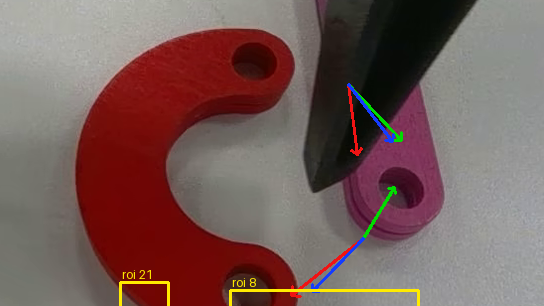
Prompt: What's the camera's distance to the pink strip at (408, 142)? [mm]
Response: 141 mm

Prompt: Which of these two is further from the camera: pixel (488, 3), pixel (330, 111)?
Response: pixel (488, 3)

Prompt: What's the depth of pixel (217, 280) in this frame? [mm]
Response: 120 mm

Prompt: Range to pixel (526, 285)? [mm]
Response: 138 mm

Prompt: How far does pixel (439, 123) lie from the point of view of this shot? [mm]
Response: 152 mm

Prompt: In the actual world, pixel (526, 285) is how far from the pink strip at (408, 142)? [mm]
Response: 36 mm

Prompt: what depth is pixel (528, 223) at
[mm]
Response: 144 mm

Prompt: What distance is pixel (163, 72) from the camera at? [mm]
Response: 137 mm

